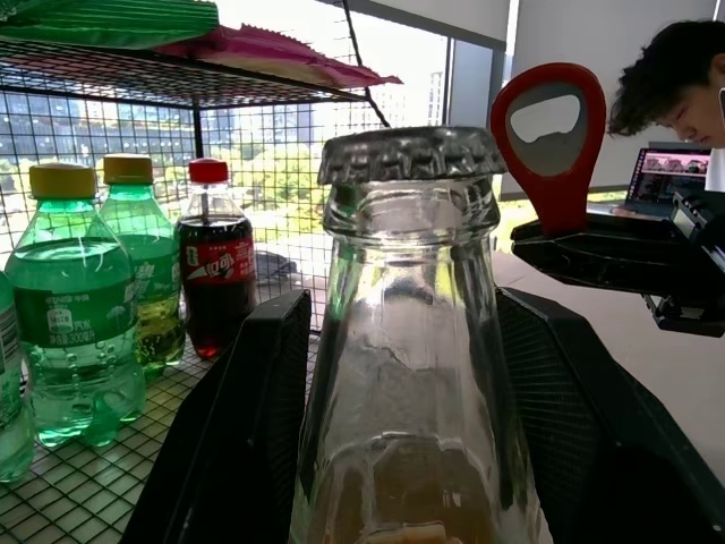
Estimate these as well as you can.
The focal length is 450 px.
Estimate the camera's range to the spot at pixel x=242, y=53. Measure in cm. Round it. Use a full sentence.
Seen from the camera, the spot at pixel x=242, y=53 lies at a depth of 20 cm.
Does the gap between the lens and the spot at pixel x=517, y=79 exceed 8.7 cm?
yes
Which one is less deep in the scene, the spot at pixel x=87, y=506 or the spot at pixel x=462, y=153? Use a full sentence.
The nearer to the camera, of the spot at pixel x=87, y=506 and the spot at pixel x=462, y=153, is the spot at pixel x=462, y=153.
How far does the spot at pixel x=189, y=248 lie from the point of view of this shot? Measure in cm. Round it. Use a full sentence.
Measured from the camera, the spot at pixel x=189, y=248 is 33 cm away.
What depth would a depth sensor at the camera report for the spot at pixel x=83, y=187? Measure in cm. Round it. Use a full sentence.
From where the picture was taken, the spot at pixel x=83, y=187 is about 24 cm away.
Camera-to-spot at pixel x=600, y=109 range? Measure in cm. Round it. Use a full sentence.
From where the picture was taken, the spot at pixel x=600, y=109 is about 15 cm away.
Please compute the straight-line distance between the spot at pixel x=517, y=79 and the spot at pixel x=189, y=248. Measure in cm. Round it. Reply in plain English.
Straight-line distance, the spot at pixel x=517, y=79 to the spot at pixel x=189, y=248: 26 cm.
